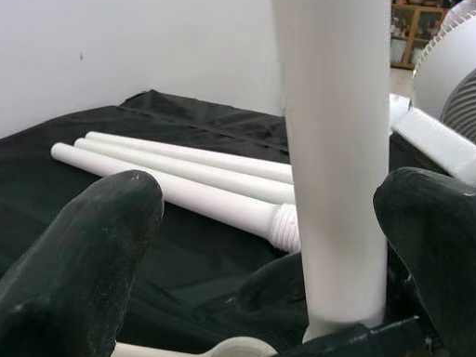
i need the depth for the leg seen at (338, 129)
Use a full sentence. Looking through the camera, the leg seen at (338, 129) is about 0.122 m away.
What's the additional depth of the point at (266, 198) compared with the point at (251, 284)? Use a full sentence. The depth gap between the point at (251, 284) and the farther point at (266, 198) is 0.232 m.
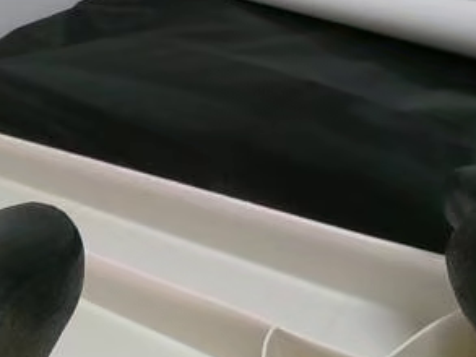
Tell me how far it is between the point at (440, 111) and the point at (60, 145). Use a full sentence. Between the point at (440, 111) and the point at (60, 145), the distance is 0.219 m.
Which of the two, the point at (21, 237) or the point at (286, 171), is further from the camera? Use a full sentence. Of the point at (21, 237) and the point at (286, 171), the one farther from the camera is the point at (286, 171).
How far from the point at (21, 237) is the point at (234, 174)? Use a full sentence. The estimated distance from the point at (21, 237) to the point at (234, 174) is 0.259 m.
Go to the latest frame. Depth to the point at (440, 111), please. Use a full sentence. In camera coordinates, the point at (440, 111) has a depth of 0.357 m.
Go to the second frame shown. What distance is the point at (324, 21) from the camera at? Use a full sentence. Relative to the camera, the point at (324, 21) sits at a depth of 0.498 m.
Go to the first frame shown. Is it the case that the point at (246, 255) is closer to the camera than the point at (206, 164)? Yes.
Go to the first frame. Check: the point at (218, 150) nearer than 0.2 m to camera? No.
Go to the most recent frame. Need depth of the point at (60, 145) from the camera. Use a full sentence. The distance between the lens and the point at (60, 145) is 0.389 m.
